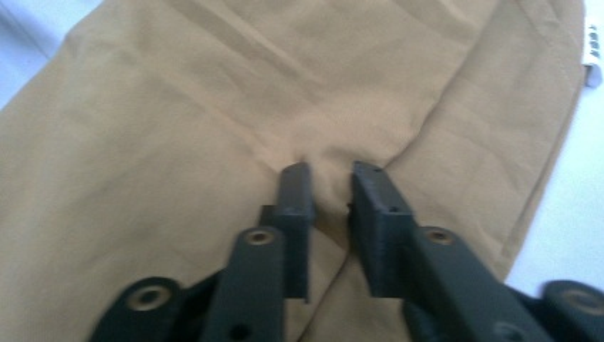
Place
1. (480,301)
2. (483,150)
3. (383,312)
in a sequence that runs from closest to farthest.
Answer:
(480,301)
(383,312)
(483,150)

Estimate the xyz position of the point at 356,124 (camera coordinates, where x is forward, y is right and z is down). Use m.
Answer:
(0.102, 0.018, -0.015)

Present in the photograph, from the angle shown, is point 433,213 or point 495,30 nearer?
point 433,213

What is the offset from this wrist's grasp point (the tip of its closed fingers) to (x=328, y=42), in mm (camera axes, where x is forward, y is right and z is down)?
(1, 1, -56)

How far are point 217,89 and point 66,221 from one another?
6.1cm

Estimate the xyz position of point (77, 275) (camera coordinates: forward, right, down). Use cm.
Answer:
(8.7, -6.3, 2.9)

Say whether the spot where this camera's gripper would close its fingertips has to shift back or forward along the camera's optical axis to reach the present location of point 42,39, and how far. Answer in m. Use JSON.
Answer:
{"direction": "forward", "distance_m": 0.048}

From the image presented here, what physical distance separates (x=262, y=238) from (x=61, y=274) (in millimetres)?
64

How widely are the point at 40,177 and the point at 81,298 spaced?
1.67 inches

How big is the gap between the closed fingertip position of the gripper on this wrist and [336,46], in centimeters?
5.4

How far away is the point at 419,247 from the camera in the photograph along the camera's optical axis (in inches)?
2.56

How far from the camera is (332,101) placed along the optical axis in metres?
0.105

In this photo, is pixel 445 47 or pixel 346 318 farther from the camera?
pixel 445 47

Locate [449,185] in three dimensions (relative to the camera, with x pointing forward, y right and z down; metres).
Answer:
(0.096, 0.046, 0.004)

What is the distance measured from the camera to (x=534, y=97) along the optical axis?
0.339 ft

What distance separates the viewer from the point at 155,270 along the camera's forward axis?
3.47 inches

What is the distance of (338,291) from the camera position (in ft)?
0.278

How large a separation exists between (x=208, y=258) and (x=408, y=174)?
6.4cm

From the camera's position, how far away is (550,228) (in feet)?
0.348

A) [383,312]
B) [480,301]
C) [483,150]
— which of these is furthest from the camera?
[483,150]

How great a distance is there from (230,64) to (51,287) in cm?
8.6

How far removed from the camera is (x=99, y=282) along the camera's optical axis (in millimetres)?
86

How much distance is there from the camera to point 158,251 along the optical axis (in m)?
0.090

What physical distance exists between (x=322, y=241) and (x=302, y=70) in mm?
59

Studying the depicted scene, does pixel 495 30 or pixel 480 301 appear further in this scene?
pixel 495 30

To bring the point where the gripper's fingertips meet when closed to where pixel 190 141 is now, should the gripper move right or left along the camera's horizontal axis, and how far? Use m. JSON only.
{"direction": "left", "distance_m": 0.044}

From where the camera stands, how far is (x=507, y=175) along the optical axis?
10.8cm
